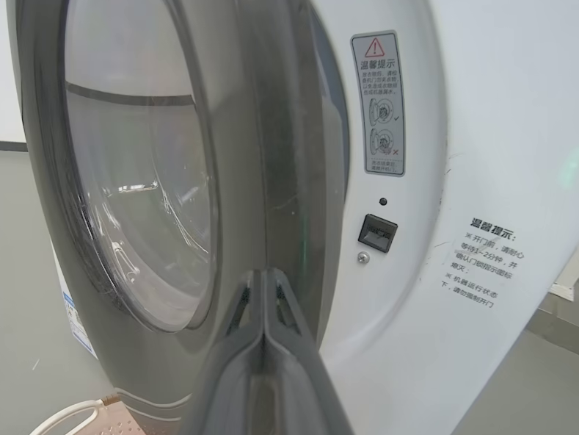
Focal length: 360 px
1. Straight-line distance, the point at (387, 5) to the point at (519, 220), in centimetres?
About 12.7 cm.
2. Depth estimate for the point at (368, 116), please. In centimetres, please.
About 22.2 cm.
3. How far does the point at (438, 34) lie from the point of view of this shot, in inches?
About 7.1 in.
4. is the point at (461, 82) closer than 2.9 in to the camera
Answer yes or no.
No.
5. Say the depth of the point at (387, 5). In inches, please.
About 7.7 in.
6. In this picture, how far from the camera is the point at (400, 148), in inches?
About 8.6 in.
